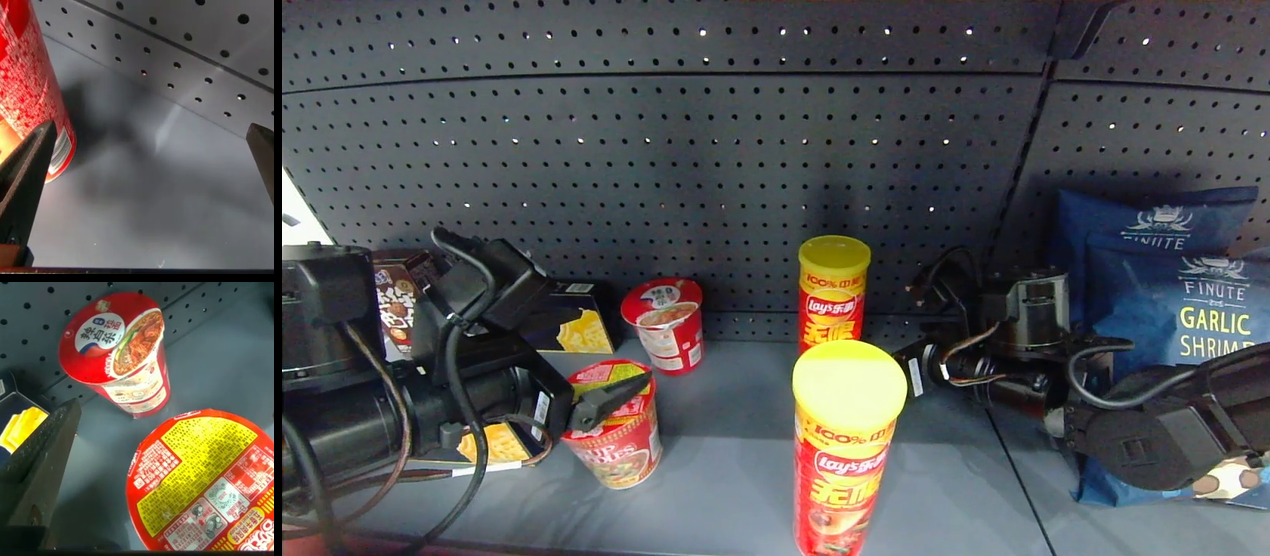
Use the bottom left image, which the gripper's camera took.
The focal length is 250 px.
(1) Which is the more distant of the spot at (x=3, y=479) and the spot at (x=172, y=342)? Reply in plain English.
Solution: My answer is the spot at (x=172, y=342).
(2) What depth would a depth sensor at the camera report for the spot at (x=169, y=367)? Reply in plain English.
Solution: Its depth is about 0.327 m.
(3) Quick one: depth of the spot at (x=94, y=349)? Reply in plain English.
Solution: That's 0.230 m.
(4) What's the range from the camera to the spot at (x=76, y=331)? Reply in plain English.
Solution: Somewhere near 0.247 m.
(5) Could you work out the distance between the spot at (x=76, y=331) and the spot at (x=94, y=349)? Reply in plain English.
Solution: I'd say 0.034 m.
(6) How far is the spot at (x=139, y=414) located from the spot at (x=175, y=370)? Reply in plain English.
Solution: 0.078 m or so.
